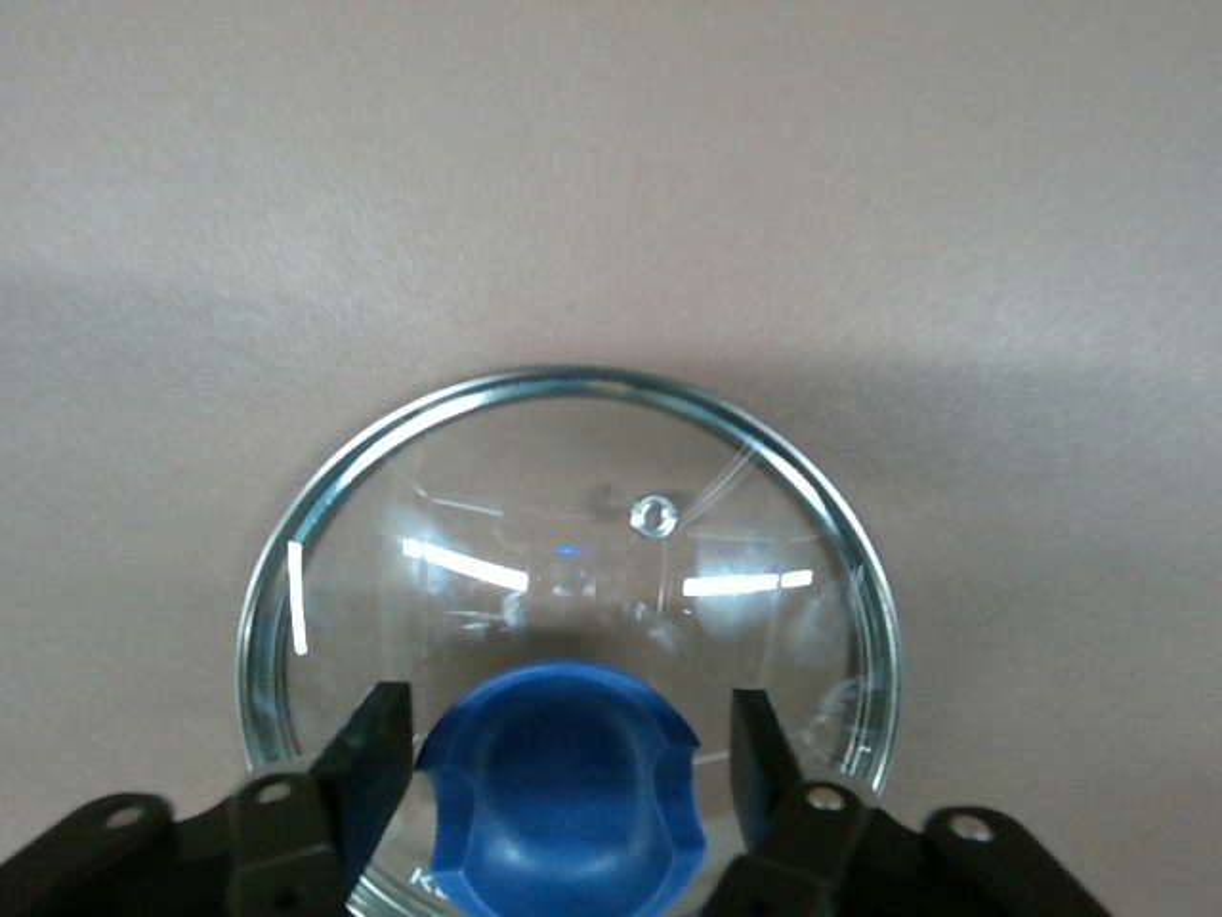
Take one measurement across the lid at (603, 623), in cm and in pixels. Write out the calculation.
True span ≈ 17.3 cm
Edge pixels: (289, 511), (895, 728)
Apparent span = √((895 − 289)² + (728 − 511)²) = 644 px
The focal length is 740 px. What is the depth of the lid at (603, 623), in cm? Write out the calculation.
Depth = focal length × true span / apparent span = 740 × 17.3 / 644 = 19.9 cm
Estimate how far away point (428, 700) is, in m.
0.199
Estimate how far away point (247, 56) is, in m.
0.175
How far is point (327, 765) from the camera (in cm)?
12.1
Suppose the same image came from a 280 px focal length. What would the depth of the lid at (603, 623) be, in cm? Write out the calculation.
Depth = focal length × true span / apparent span = 280 × 17.3 / 644 = 7.5 cm
